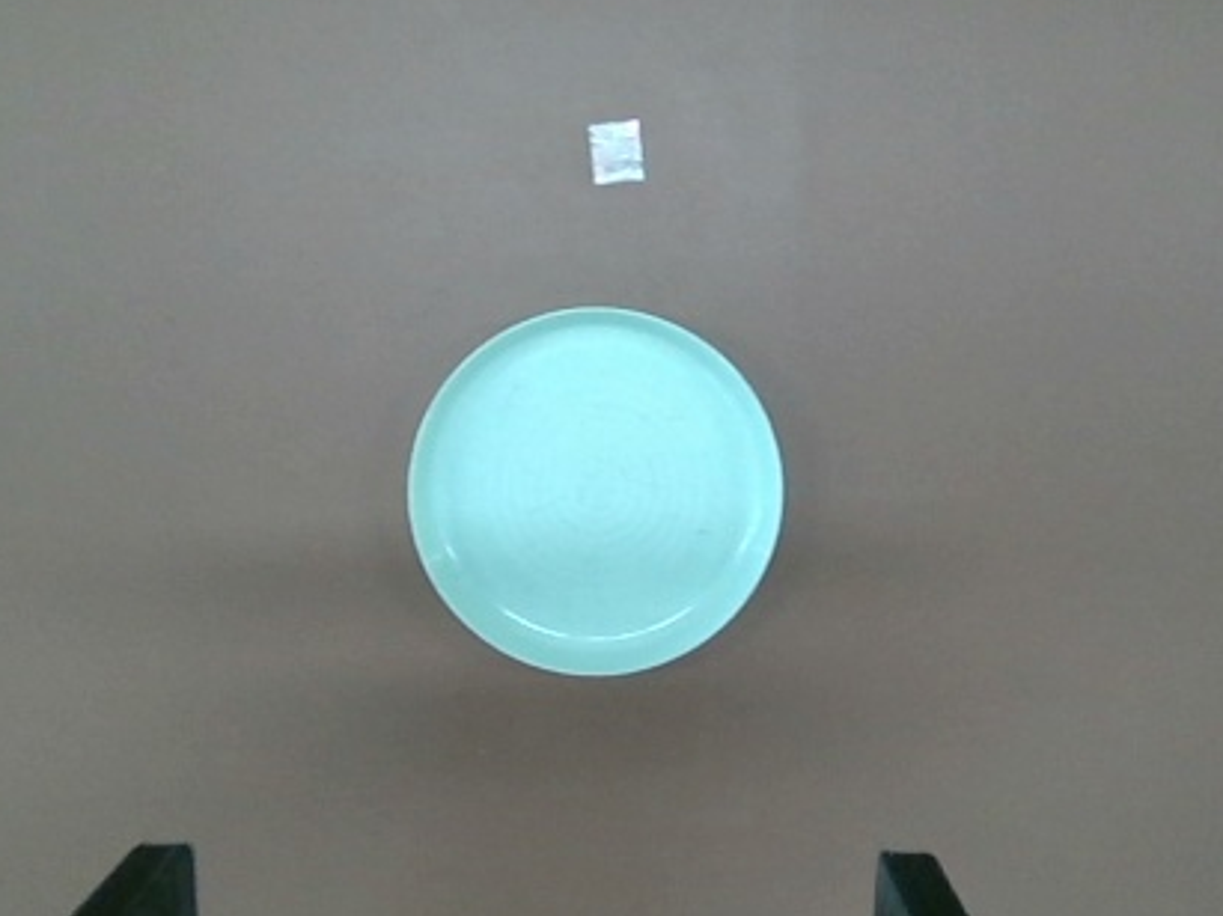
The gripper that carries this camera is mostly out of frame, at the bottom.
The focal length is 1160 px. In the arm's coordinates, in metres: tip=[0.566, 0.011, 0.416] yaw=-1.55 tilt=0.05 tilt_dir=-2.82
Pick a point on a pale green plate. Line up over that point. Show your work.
Pale green plate: at (593, 489)
Going straight down, the gripper lands at: (579, 447)
Gap right in the picture: about 0.007 m
Gap up in the picture: about -0.022 m
Picture right, in the arm's axes = (cos(yaw), sin(yaw)) = (cos(-1.55), sin(-1.55)) = (0.021, -1.000)
Picture up, in the arm's axes = (-sin(yaw), cos(yaw)) = (1.000, 0.021)
Move = gap right * picture right + gap up * picture up = 0.007 * (0.021, -1.000) + (-0.022) * (1.000, 0.021) = (-0.022, -0.007) m
Goal = tip + move = (0.566, 0.011) + (-0.022, -0.007) = (0.544, 0.004) m
Distance to move = sqrt((-0.022)^2 + (-0.007)^2) = 0.023 m
Lined up already (within 0.02 m)? 0.023 >= 0.02, so no
